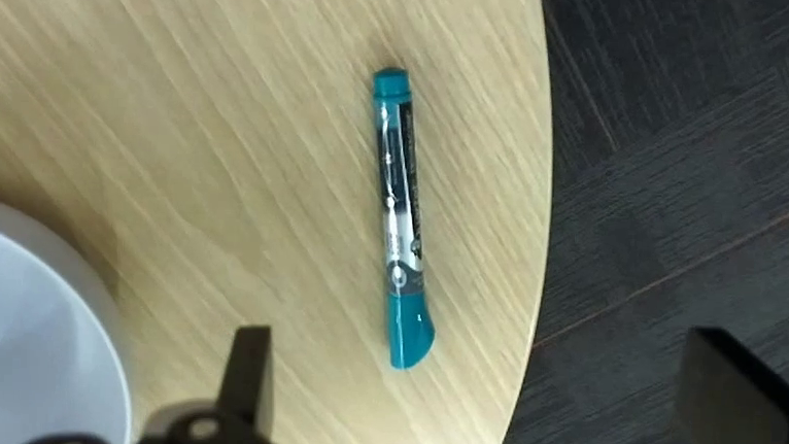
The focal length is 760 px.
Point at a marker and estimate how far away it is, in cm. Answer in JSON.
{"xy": [391, 93], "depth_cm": 29.8}
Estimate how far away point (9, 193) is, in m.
0.33
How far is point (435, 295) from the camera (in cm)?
35.5
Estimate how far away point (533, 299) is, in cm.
35.7
